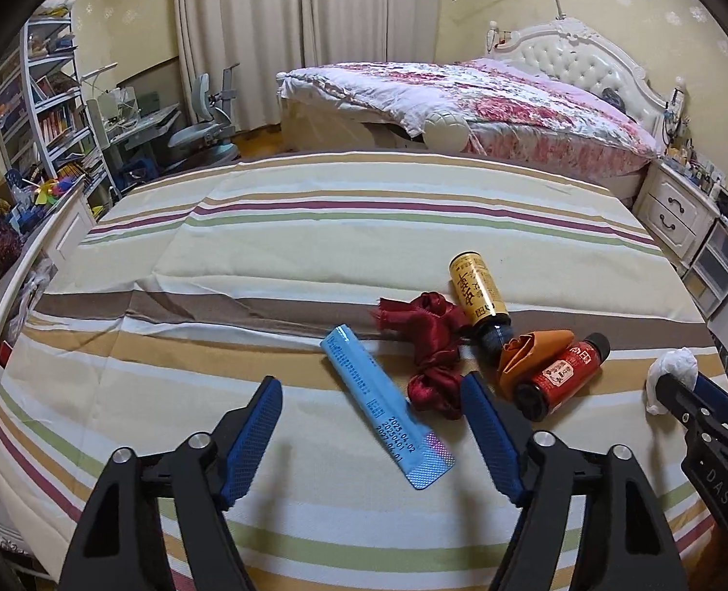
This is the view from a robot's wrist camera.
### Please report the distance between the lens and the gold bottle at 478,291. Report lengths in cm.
16.0 cm

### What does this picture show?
A robot gripper reaches over a table with a striped cloth and several small items on it, with a bed, a desk and shelves in the background.

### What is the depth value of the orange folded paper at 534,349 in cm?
11.6 cm

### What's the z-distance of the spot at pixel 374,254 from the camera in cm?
21.4 cm

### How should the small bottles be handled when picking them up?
Grip gently around the middle.

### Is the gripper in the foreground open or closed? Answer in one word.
Open

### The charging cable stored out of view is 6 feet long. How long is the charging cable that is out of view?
6 feet

